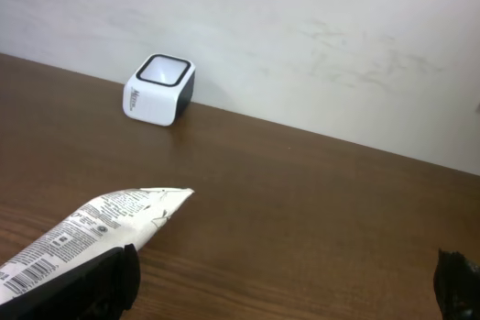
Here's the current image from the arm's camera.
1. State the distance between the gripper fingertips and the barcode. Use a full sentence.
The barcode lies roughly 20.1 centimetres from the fingertips.
